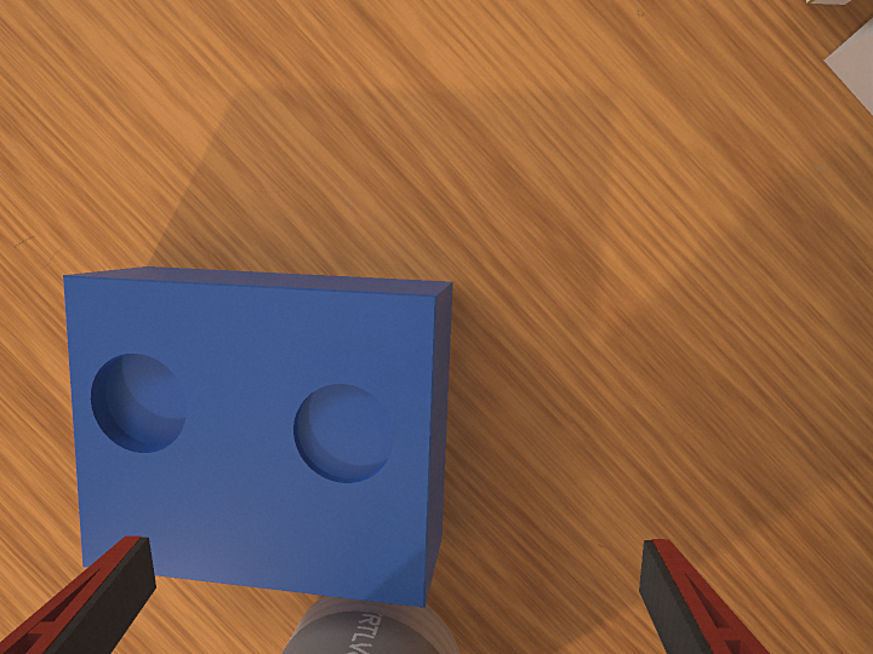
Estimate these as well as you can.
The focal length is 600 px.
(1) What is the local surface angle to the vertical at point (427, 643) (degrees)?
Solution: 1 degree
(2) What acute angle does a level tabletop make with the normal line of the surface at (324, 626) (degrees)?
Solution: 0 degrees
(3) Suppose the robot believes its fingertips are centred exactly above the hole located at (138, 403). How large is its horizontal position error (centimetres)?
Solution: 8 cm
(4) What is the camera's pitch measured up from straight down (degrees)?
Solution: 12 degrees
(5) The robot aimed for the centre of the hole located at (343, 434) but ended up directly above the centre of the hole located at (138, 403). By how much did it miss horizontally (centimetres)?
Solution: 6 cm
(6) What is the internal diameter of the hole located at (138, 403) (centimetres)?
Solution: 3 cm
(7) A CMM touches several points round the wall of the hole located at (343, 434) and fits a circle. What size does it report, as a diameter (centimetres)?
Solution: 3 cm
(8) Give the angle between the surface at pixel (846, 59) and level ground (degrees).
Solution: 90 degrees
